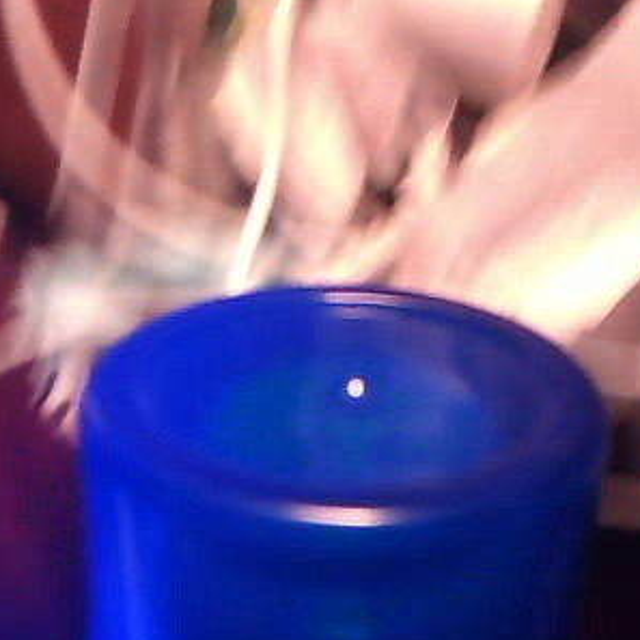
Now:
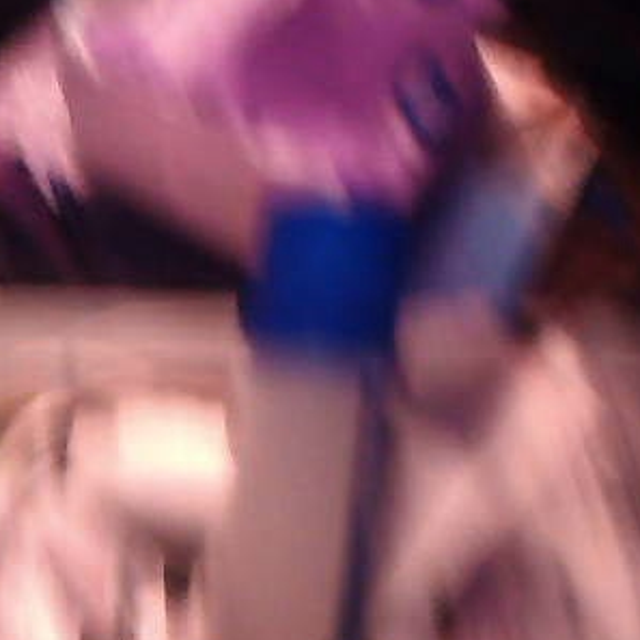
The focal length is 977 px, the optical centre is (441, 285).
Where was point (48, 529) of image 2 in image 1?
[340, 46]
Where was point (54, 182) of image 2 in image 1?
out of view
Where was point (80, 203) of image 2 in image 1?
out of view
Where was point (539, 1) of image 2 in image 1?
out of view
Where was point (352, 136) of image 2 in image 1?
out of view
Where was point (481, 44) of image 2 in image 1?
out of view
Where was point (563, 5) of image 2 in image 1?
out of view
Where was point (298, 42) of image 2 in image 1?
out of view
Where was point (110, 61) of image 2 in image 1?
out of view
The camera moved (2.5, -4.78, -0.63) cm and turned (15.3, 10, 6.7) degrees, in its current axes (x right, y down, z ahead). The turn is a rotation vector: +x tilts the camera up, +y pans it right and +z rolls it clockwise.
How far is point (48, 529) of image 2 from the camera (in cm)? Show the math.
Same point in image 1: (340, 46)
Lens distortion: small
Corrected for the turn = (340, 46) rotated by (-15.3, -10, -6.7) degrees = (155, 331)
Shift in y = 331 - 529 = -198 px
Pixels from centre = 331 - 285 = 46 px
Depth = (focal length * move down - pixels from centre * move ahead) / shift = (977 * (-4.78) - 46 * (-0.63)) / (-198) = (-4670.06 - (-28.98)) / (-198) = -4641.08 / (-198) = 23.4 cm
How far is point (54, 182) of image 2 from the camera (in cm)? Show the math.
Same point in image 1: out of view, so can't triangulate
Depth ~ 33.8 cm
